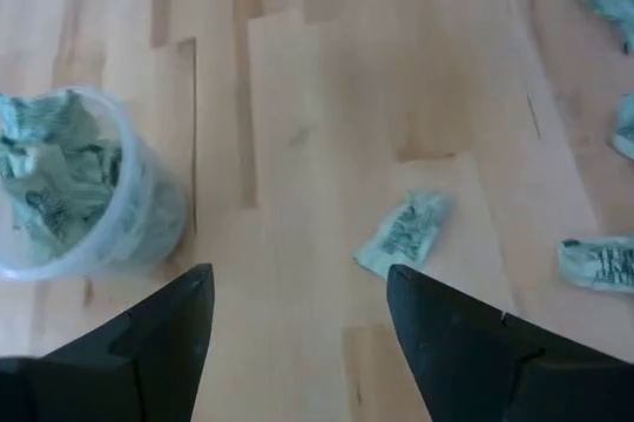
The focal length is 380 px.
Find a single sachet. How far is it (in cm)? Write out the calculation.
Pixel: (403, 232)
Endpoints: (377, 273), (443, 194)
Size in pixels = sqrt((443 - 377)^2 + (273 - 194)^2) = 103 px
Real size: about 5.8 cm
Distance = focal length * real size / size in pixels = 380 * 5.8 / 103 = 21.4 cm
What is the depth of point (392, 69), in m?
0.245
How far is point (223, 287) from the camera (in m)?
0.235
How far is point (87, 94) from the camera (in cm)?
19.7
